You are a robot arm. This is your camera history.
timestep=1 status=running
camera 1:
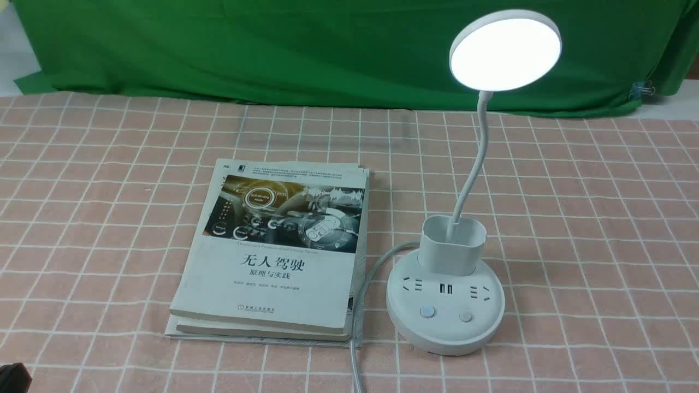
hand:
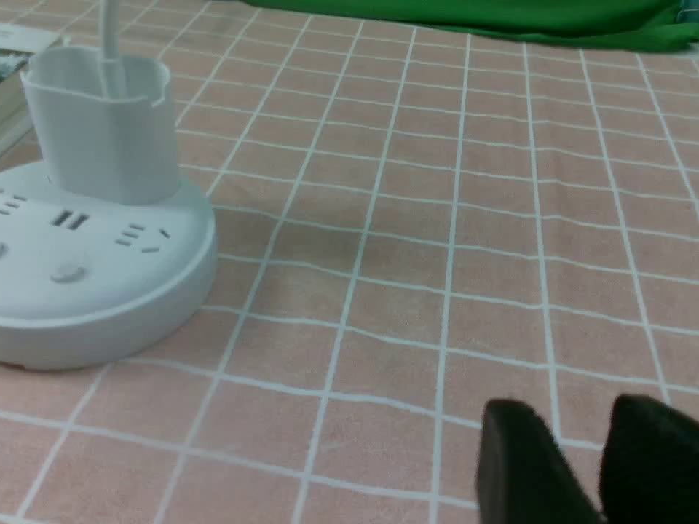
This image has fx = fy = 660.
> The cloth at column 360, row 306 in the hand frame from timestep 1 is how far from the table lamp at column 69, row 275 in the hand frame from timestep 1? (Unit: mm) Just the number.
128
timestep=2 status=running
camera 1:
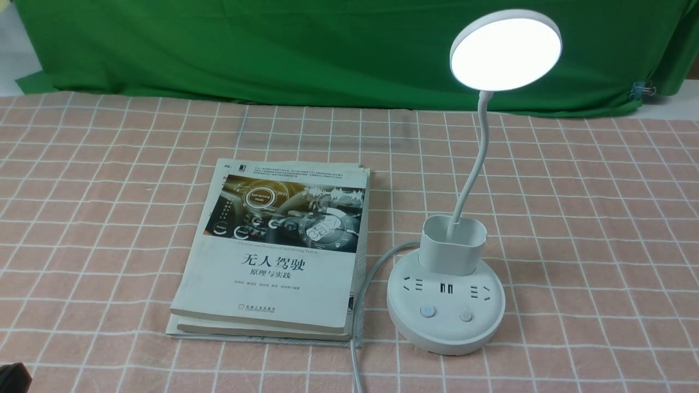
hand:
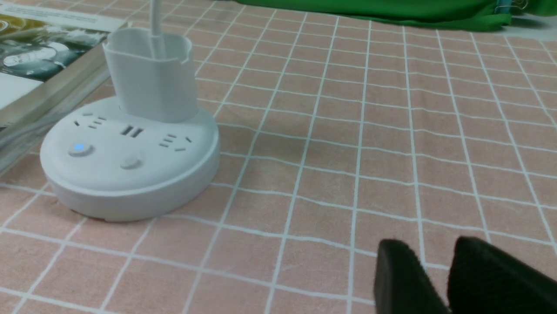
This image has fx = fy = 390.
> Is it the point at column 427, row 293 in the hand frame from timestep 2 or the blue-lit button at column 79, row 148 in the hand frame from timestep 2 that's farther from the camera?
blue-lit button at column 79, row 148 in the hand frame from timestep 2
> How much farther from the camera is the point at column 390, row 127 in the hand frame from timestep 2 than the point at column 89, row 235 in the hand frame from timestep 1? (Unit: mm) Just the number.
83
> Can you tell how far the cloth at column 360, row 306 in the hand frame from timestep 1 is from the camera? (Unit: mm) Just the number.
307
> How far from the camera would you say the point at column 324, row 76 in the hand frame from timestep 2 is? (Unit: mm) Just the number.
427
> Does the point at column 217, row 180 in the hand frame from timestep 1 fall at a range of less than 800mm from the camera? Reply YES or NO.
YES
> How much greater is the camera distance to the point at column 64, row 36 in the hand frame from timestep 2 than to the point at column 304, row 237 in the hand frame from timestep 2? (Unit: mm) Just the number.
88
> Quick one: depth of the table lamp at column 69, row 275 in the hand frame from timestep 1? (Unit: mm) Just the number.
264
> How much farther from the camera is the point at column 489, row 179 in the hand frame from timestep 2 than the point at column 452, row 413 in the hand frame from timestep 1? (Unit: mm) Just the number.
53
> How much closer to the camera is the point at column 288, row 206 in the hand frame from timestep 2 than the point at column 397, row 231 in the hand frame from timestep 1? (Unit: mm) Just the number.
61
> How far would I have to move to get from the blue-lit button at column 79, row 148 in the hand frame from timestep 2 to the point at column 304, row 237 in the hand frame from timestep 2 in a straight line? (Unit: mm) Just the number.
169
